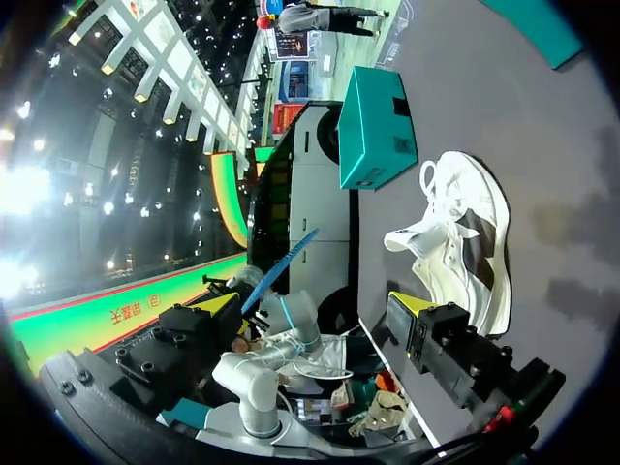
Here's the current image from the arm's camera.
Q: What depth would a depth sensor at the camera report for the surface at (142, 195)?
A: approximately 4.03 m
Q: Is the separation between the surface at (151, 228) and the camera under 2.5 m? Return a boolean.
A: false
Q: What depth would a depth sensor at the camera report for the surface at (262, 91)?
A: approximately 6.77 m
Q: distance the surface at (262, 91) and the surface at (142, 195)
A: approximately 5.80 m
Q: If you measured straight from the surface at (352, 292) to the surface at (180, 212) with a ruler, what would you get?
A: approximately 5.55 m
